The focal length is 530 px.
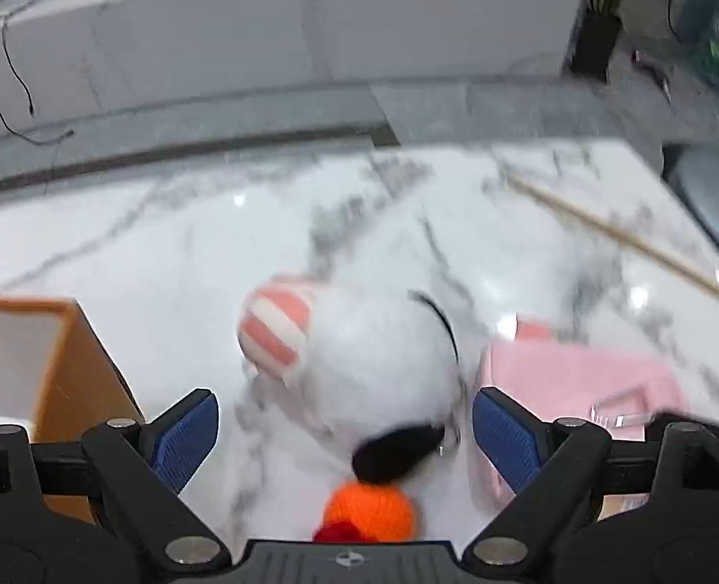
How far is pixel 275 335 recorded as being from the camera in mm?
245

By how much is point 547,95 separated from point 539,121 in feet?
0.554

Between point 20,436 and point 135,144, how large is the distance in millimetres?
1158

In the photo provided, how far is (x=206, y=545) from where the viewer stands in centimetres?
6.2

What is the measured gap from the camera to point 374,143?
1.142 m

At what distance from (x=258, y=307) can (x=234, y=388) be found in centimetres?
6.4

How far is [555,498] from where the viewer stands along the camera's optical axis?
7.6 centimetres

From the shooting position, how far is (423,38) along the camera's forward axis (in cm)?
124.4

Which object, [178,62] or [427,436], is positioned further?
[178,62]

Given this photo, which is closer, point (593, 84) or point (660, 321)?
point (660, 321)

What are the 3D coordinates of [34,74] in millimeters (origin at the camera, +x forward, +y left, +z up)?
(1003, 781, 518)

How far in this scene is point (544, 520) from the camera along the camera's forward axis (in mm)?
70

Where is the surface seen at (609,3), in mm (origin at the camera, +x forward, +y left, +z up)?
(1315, -784, 886)

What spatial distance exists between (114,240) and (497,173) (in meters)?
0.316

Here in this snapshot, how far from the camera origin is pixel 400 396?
8.92 inches

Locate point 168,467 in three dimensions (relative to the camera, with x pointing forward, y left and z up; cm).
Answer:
(10.4, 4.1, -3.8)

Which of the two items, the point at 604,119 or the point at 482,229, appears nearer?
the point at 482,229

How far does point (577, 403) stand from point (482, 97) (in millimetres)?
1236

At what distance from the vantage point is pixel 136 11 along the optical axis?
3.234 ft

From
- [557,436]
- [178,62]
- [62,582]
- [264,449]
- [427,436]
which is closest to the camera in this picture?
[62,582]

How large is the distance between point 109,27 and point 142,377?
1.060 m

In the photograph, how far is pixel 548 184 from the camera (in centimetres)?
43.0

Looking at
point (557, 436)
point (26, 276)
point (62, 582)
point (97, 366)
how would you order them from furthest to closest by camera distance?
point (26, 276)
point (97, 366)
point (557, 436)
point (62, 582)
